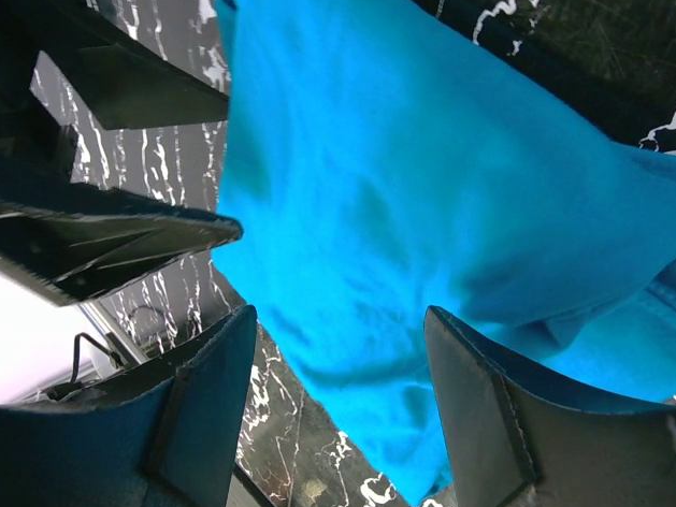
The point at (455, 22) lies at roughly 14cm from the camera.
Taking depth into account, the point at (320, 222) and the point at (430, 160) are 6cm apart.
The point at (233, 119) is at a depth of 20cm.
